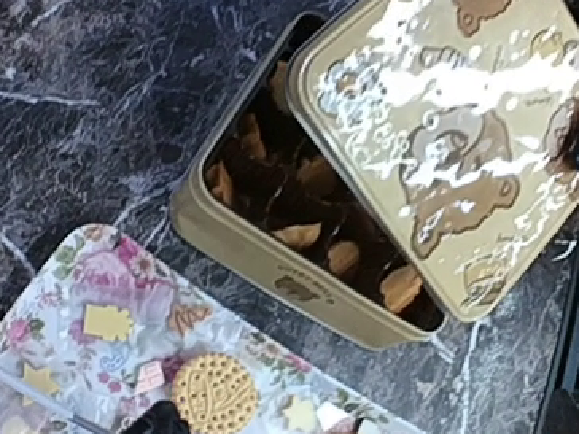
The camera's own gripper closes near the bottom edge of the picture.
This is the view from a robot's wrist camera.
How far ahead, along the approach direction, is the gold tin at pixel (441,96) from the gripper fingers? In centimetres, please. ~20 centimeters.
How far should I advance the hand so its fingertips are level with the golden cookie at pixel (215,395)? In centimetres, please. ~12 centimeters.
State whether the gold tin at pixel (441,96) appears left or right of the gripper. Right.
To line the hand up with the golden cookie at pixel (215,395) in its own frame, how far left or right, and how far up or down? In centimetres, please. 8 centimeters to the left / 15 centimeters down.
